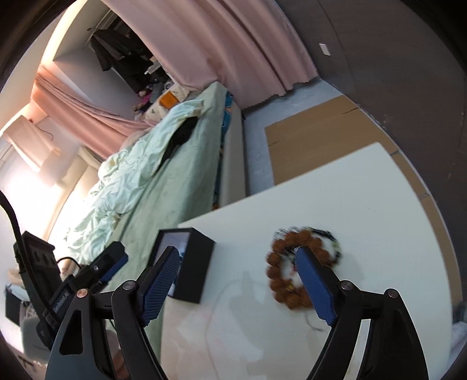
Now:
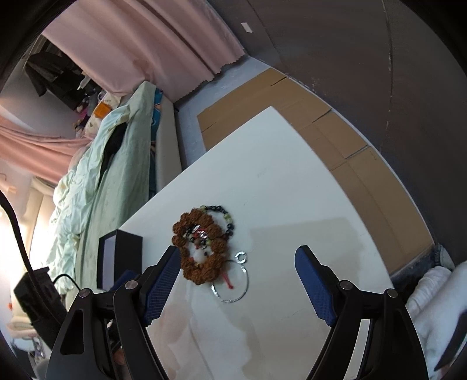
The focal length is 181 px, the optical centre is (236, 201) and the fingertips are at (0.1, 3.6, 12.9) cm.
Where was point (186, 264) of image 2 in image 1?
[279, 286]
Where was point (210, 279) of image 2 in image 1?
[311, 306]
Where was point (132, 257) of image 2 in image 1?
[201, 260]
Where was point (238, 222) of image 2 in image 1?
[345, 251]
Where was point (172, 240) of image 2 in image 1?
[269, 256]
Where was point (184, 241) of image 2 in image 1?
[280, 259]
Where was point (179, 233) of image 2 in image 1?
[278, 251]
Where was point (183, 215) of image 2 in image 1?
[289, 233]
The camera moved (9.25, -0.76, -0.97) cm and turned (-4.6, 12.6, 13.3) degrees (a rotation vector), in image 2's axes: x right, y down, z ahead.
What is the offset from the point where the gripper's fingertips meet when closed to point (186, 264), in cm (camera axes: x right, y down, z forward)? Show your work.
Match in image 1: (279, 286)
Lens distortion: too large to triangulate
Estimated depth ≈ 21.6 cm
Right of the camera ≈ -6.4 cm
Down from the camera ≈ 8.2 cm
From the fingertips = (right, down, depth) - fingertips = (-6.4, 8.2, 21.6) - (0.1, 3.6, 12.9) = (-6.5, 4.6, 8.7) cm
Would closing now pinch that exact spot? no
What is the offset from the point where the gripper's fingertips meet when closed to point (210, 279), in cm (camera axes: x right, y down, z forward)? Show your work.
Match in image 1: (311, 306)
Lens distortion: too large to triangulate
Estimated depth ≈ 18.7 cm
Right of the camera ≈ -2.8 cm
Down from the camera ≈ 8.7 cm
From the fingertips = (right, down, depth) - fingertips = (-2.8, 8.7, 18.7) - (0.1, 3.6, 12.9) = (-2.9, 5.1, 5.8) cm
Would closing now pinch that exact spot? no
